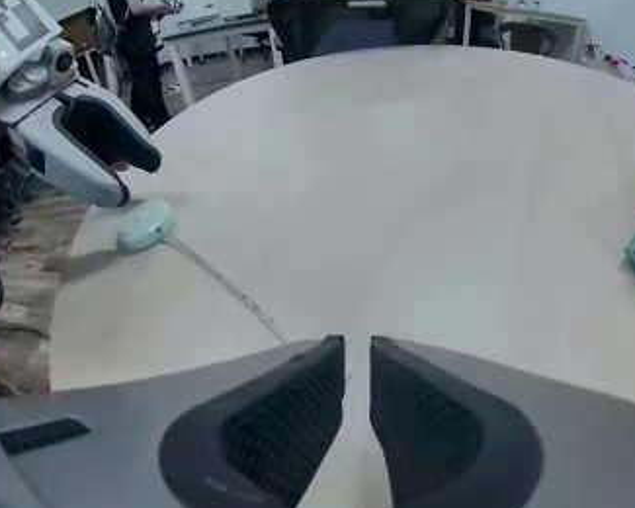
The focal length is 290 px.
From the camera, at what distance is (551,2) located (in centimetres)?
188.6

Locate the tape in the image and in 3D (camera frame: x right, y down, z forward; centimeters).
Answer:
[231, 296], at (-5.4, 2.7, 19.0)

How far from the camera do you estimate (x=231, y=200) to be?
10.15 inches

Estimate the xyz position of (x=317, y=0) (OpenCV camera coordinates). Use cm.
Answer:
(-1.9, -62.3, 57.1)

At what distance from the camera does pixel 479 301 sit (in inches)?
6.22

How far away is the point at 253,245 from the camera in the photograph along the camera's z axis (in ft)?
0.712

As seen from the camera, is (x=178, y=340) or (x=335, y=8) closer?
(x=178, y=340)

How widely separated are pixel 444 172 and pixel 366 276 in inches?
5.27

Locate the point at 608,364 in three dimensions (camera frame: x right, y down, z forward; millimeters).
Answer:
(151, 69, 114)

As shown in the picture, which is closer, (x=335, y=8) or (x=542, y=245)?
(x=542, y=245)

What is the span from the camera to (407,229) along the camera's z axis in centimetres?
20.5

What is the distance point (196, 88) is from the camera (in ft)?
10.005

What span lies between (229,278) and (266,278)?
26mm

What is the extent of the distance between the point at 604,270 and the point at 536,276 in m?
0.056

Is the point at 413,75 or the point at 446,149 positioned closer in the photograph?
the point at 446,149

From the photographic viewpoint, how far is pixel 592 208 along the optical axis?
18.3 cm

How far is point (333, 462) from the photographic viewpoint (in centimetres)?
12.1

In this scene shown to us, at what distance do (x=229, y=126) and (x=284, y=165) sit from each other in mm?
153
